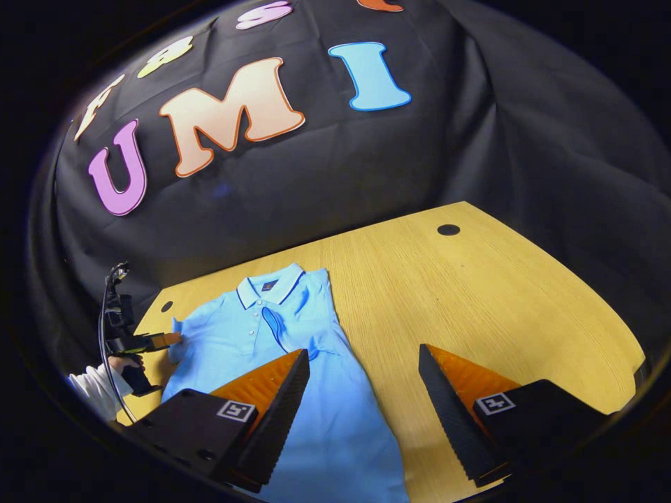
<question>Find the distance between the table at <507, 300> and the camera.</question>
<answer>254 mm</answer>
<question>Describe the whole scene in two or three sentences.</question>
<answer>A fisheye view from a gripper with two black and orange fingers looks over a light wood table where a light blue collared shirt is spread out. At the left, a gloved or pale-sleeved hand holds another gripper device at the shirt's sleeve. Behind the table hangs a black cloth with large colorful letters on it, including U, M and I.</answer>
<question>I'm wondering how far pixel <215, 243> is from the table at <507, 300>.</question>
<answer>666 mm</answer>
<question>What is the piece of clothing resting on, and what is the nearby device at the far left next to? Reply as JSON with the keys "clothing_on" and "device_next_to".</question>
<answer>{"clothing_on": "wooden table", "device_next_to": "shirt sleeve"}</answer>
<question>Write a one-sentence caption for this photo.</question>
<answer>A light blue polo shirt lies on a wooden table between robotic grippers, in front of a black cloth decorated with colorful letters.</answer>
